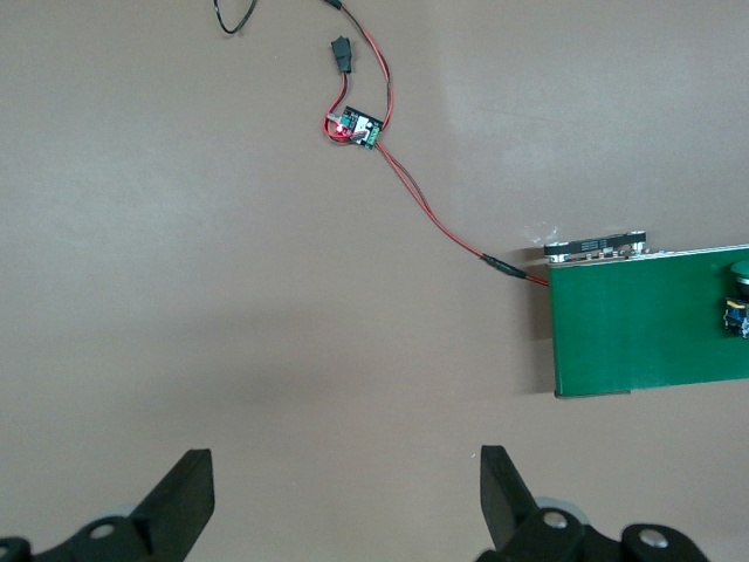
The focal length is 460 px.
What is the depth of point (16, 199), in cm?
58.3
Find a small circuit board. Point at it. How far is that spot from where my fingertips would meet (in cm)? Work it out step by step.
Where the fingertips would meet: at (349, 457), depth: about 16.4 cm
Small circuit board: at (355, 123), depth: about 54.0 cm
Forward = object depth - fingertip depth = 54.0 - 16.4 = 37.6 cm
Right of the fingertips: about -1.7 cm
Down from the fingertips: about -25.6 cm
Distance = sqrt(forward^2 + right^2 + down^2) = sqrt(37.6^2 + (-1.7)^2 + (-25.6)^2) = 45.5 cm
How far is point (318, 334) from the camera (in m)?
0.592
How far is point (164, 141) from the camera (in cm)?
56.3
